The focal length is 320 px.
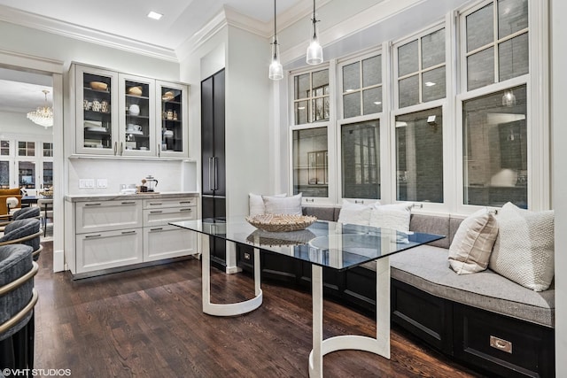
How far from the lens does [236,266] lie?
12.9ft

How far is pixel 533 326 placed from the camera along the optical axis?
5.26ft

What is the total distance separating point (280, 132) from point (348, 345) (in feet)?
9.17

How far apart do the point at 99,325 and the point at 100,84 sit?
118 inches

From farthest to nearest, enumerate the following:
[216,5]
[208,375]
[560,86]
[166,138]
[166,138] → [216,5] → [208,375] → [560,86]

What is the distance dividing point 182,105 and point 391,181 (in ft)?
10.3

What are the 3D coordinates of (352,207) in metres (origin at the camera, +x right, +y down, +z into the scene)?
(0.71, 0.19, 3.34)

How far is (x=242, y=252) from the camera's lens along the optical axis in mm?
3846

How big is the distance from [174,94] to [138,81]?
1.66ft

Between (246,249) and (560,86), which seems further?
(246,249)

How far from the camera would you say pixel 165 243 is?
427 centimetres

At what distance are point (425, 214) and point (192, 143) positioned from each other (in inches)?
130

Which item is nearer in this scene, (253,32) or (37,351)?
(37,351)

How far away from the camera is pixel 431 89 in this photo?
3035 millimetres

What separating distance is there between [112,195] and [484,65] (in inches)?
159

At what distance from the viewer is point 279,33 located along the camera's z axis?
13.3 ft

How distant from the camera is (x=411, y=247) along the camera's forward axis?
70.0 inches

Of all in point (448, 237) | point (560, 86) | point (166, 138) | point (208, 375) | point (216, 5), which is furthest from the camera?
point (166, 138)

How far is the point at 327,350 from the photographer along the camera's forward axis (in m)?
2.04

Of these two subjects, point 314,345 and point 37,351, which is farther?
point 37,351

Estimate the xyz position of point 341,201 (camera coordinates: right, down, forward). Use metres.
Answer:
(0.68, 0.15, 3.80)

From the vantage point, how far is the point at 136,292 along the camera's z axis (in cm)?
326

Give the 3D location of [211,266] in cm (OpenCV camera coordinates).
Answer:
(-95, 102, 427)
